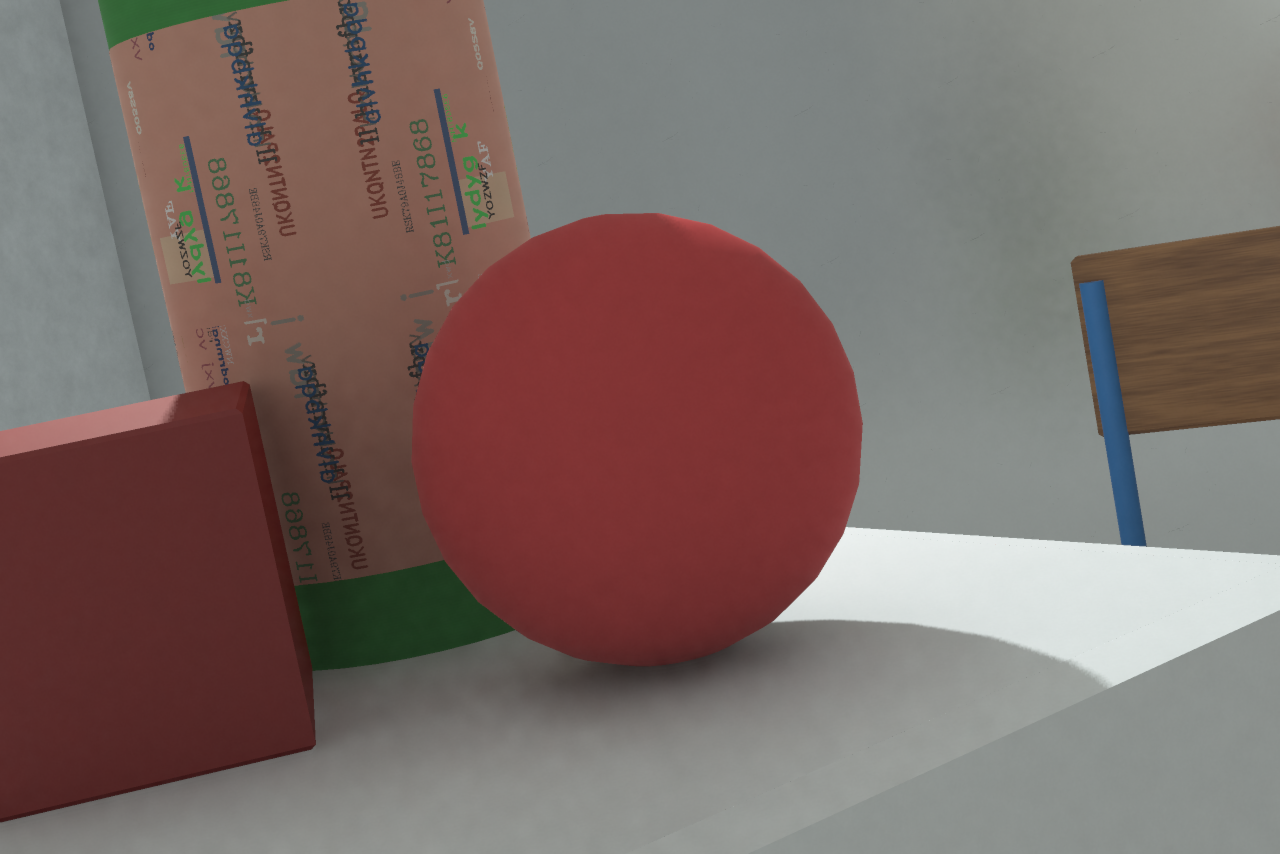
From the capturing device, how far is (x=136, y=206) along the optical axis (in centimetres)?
473.7

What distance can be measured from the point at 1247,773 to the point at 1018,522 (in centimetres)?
371.1

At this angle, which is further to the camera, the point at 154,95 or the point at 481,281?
the point at 154,95

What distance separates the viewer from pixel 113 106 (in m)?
4.706

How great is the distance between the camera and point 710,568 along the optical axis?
0.268m

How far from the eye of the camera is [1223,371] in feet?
7.245

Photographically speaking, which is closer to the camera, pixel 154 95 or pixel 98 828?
pixel 98 828

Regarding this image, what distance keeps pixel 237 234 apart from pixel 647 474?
98mm

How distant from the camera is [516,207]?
34.6 cm

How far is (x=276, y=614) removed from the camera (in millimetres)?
282

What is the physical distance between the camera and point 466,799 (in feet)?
0.815

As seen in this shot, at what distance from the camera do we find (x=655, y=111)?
4.073 m

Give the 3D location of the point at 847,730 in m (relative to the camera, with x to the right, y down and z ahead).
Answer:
(0.026, 0.038, 0.247)

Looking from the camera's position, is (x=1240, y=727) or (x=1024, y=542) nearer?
(x=1240, y=727)

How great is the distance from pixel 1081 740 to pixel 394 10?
16.4cm

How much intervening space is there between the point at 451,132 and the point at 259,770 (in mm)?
112

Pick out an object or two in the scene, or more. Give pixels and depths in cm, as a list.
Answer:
- ball (637,439): 26.1 cm

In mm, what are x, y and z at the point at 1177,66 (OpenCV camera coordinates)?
(972, -652, 3587)
